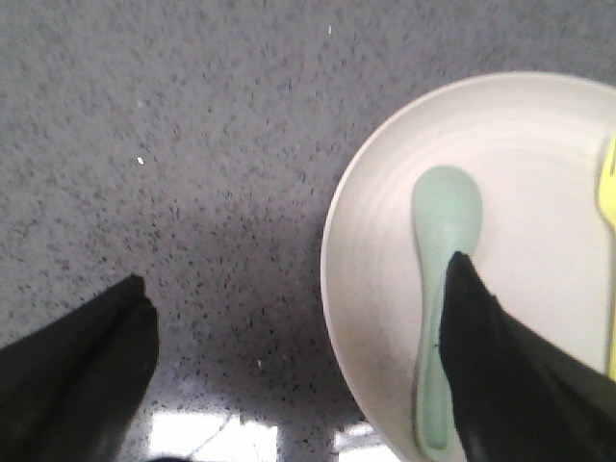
Input: Estimate the distance that separates the surface at (594,71) and the surface at (10,177). Report lengths in centimetres. Reply in plain English.
Output: My estimate is 35.7 cm.
Input: Measure how far the surface at (104,307) and the surface at (434,62) are from each other. Report lengths in centimetres. Reply in plain English.
Output: Roughly 26.7 cm in a straight line.
Input: Compare the surface at (594,71) with the surface at (168,349): which one is closer to the camera? Reply in plain English.
Output: The surface at (168,349), by the look of it.
Input: Which is farther from the spot the photo was taken from, the surface at (434,62) or the surface at (207,290)? Reply in plain English.
Output: The surface at (434,62) is more distant.
Input: The surface at (104,307) closer than 20 cm to the lens?
Output: yes
